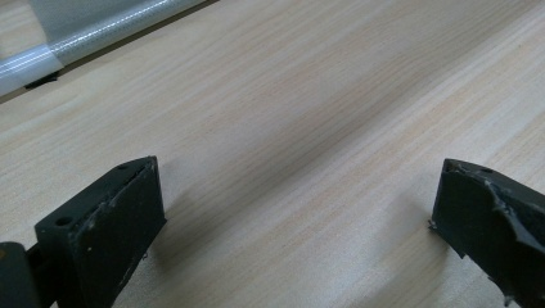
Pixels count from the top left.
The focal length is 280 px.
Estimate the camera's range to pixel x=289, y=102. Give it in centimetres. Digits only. 12.6
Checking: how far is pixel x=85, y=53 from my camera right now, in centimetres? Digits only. 12.8
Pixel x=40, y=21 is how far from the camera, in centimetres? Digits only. 14.4
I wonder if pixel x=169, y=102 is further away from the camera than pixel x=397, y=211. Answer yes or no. Yes.
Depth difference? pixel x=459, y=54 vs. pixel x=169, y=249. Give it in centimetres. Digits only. 4.0
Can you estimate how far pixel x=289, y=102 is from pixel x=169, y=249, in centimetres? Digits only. 7.8
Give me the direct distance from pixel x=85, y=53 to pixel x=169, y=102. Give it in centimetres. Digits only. 4.6
